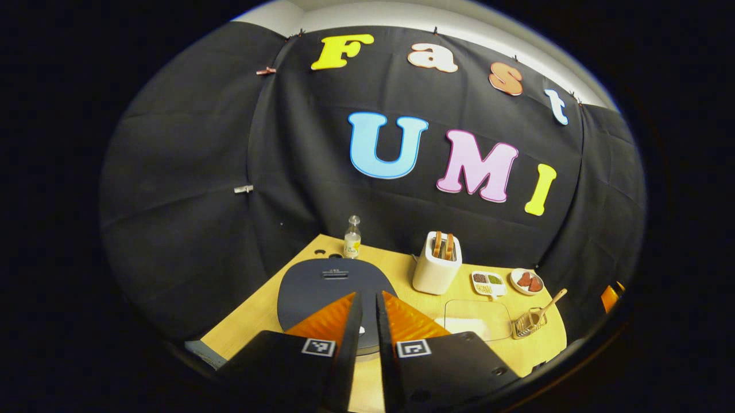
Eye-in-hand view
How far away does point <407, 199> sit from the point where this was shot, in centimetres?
Roughly 76.7 centimetres.

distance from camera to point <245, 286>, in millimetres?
Roughly 819 millimetres.

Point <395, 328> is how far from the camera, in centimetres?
Roughly 8.0 centimetres.

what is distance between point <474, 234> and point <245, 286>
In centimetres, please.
Roughly 128.5 centimetres.

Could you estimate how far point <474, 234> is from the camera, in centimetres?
Roughly 75.0 centimetres.

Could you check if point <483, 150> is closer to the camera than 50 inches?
Yes.

